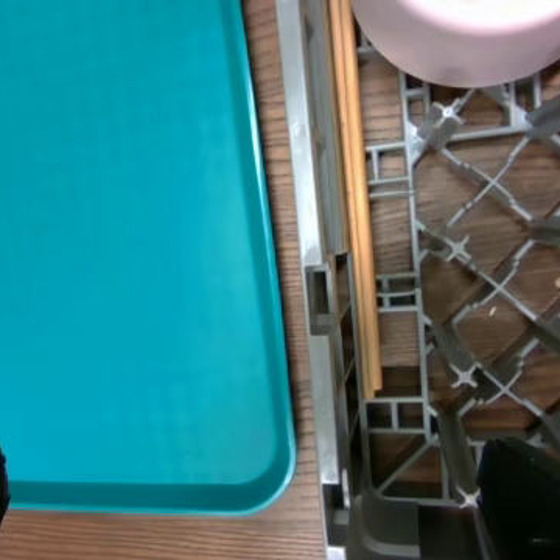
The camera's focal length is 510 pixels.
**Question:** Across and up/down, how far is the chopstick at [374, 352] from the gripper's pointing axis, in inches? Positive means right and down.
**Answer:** (2.9, 3.3)

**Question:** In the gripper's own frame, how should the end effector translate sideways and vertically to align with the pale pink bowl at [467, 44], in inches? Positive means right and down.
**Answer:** (3.5, -2.9)

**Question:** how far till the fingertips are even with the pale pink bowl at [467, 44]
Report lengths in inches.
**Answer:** 5.8

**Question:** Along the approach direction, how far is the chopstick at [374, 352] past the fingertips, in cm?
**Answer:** 17.0

